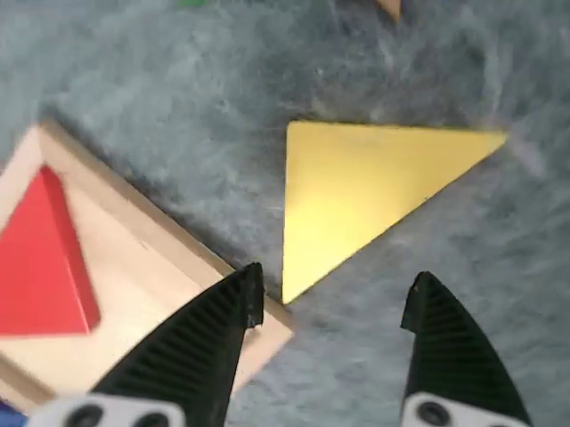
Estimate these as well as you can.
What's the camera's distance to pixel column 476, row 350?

~90 mm

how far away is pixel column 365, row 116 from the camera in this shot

~139 mm

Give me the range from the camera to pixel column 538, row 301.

~151 mm

